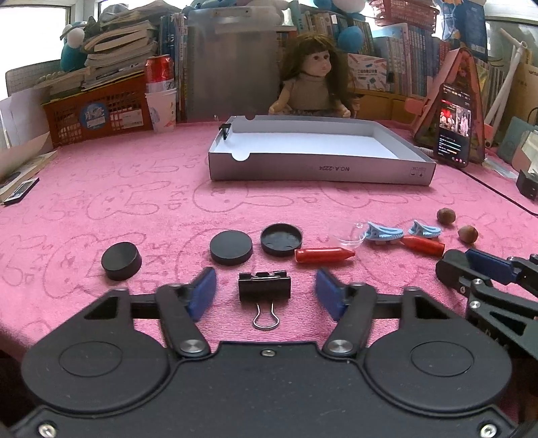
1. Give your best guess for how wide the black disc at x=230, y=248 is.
approx. 3.3 cm
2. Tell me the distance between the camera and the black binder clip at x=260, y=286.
approx. 14.8 cm
